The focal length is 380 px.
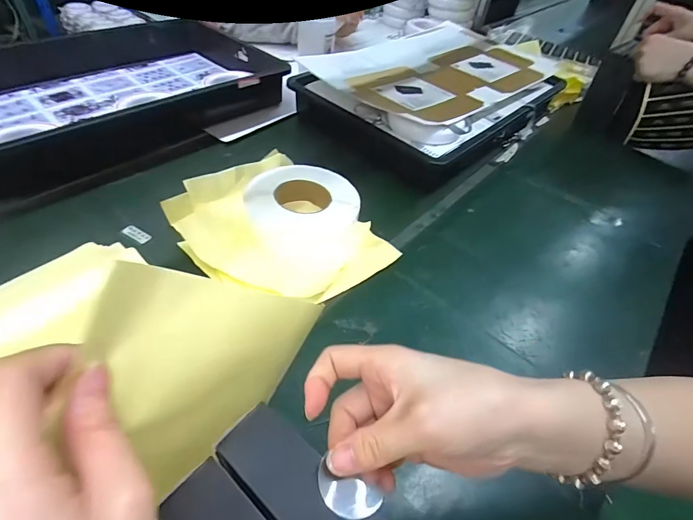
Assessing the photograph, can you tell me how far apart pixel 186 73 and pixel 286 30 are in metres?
0.302

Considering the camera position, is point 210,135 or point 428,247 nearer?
point 428,247

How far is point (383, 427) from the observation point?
189 millimetres

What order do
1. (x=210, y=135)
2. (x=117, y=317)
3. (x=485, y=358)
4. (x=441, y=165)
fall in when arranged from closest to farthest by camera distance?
(x=117, y=317) → (x=485, y=358) → (x=441, y=165) → (x=210, y=135)

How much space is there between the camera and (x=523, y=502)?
13.18 inches

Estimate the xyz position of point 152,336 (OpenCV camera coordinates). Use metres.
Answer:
(-0.090, 0.035, 0.177)

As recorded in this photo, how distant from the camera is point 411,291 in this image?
19.34 inches

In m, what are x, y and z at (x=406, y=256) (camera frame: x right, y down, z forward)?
(0.082, -0.005, 0.525)

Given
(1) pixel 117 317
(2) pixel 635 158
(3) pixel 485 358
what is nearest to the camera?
(1) pixel 117 317

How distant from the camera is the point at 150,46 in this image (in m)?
0.872

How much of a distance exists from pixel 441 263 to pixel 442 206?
0.135 metres

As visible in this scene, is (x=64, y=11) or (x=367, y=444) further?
(x=64, y=11)

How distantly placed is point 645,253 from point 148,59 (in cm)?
105.7

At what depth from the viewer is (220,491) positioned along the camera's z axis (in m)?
0.191

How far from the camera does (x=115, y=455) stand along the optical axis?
0.439ft

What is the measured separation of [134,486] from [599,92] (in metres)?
1.046

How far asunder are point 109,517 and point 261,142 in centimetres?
67.0

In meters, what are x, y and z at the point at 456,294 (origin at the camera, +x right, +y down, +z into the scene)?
(0.144, 0.044, 0.497)

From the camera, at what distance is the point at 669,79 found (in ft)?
2.259

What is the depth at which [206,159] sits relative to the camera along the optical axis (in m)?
0.664

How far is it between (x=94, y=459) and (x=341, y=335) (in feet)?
1.050

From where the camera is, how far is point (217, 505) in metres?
0.187

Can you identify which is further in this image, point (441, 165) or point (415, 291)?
point (441, 165)
